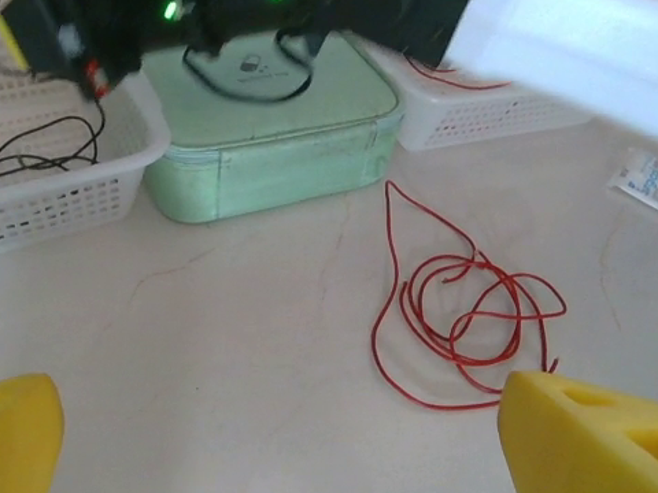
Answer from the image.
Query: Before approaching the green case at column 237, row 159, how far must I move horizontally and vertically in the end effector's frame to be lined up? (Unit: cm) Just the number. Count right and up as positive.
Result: (-3.3, -9.7)
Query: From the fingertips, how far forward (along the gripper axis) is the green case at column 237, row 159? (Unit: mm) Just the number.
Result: 364
